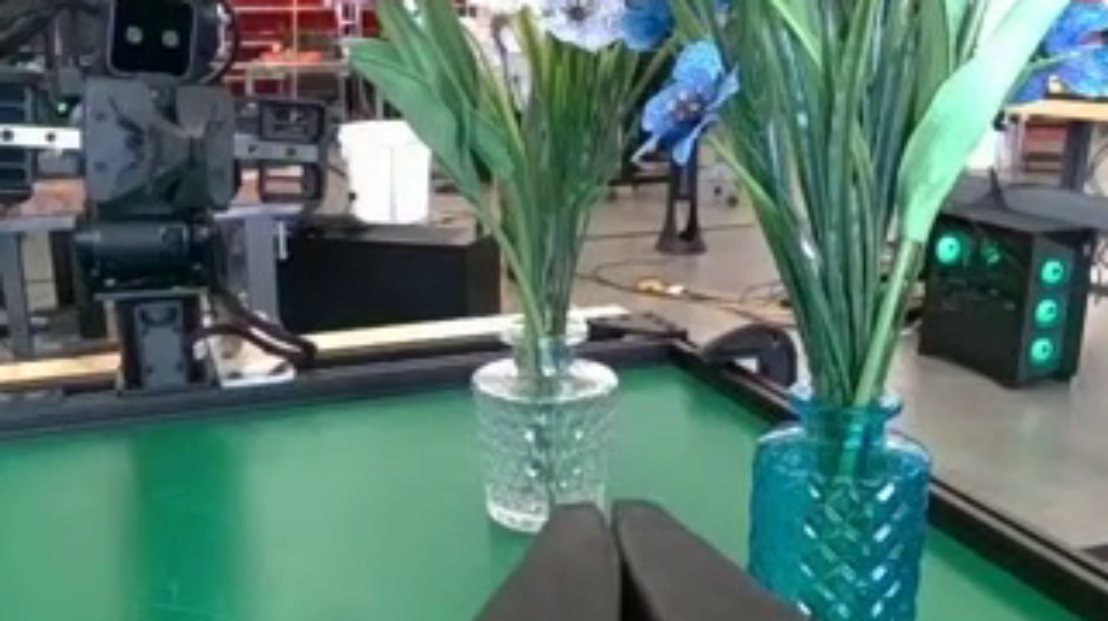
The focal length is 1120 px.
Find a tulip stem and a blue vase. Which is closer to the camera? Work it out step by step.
Tulip stem: at (964, 53), depth ≈ 30.7 cm
Blue vase: at (843, 474), depth ≈ 33.8 cm
Depths: 30.7 < 33.8
Answer: tulip stem
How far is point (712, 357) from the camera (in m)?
0.78
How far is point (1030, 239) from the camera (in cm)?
325.3
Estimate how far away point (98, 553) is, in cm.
54.9
